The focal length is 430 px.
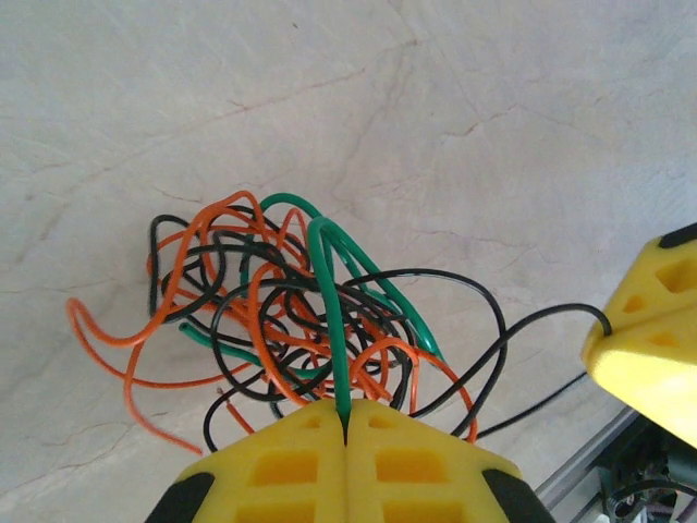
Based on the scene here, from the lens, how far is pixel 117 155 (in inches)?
5.42

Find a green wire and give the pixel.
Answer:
(335, 338)

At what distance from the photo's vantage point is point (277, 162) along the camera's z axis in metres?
0.169

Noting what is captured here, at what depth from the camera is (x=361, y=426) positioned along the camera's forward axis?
3.01 inches

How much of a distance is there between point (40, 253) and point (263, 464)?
104 mm

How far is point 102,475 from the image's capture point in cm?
14.0

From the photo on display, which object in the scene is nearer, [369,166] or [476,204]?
[369,166]

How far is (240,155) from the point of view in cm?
16.0

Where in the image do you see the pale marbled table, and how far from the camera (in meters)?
(523, 121), 0.253 meters

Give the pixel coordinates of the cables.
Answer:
(289,300)

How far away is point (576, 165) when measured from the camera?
288 millimetres

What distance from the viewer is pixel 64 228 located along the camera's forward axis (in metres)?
0.131

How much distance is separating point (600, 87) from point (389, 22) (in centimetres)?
19.4

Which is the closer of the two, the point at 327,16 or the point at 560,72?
the point at 327,16

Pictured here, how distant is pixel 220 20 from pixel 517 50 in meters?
0.177

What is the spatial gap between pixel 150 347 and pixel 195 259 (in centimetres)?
3.3

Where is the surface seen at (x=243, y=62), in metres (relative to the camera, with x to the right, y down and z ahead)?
(-0.037, -0.075, 0.159)

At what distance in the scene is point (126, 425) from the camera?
5.65 inches

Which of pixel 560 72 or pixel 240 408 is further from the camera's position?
pixel 560 72

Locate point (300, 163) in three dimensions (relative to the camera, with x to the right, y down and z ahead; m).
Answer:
(-0.017, -0.040, 0.174)
